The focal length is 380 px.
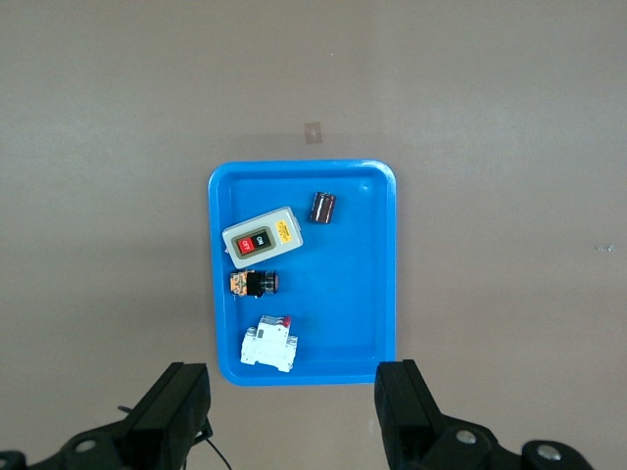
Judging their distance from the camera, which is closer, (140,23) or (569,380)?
(140,23)

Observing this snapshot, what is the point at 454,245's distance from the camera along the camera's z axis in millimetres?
572

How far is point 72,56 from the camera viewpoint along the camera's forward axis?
0.526 meters

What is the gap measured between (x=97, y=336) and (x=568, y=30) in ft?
2.712

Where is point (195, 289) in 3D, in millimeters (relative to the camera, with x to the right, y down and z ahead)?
(-184, 76, 577)

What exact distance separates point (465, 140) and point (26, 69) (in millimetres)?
630

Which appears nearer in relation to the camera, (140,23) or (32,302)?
(140,23)

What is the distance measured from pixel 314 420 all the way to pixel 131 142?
0.512m

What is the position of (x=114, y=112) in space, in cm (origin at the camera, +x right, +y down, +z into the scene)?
(-28.9, -18.2, 53.8)

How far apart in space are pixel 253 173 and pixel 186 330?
26.5 centimetres

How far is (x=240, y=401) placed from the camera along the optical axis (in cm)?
60.5

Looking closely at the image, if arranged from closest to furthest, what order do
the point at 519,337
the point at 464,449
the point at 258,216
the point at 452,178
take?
the point at 464,449 < the point at 258,216 < the point at 452,178 < the point at 519,337

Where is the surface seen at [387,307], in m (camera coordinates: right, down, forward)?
(0.103, 0.100, 0.555)

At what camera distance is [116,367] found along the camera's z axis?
59.5 cm

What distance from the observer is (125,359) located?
0.593 m

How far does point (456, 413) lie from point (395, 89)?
1.692 ft

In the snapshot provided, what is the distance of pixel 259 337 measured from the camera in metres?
0.552

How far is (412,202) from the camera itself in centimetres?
56.2

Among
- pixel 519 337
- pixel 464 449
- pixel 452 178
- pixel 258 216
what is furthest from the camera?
pixel 519 337

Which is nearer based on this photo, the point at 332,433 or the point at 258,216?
the point at 258,216

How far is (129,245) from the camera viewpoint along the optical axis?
0.566 m

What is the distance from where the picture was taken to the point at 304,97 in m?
0.538

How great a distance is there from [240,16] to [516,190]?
468mm
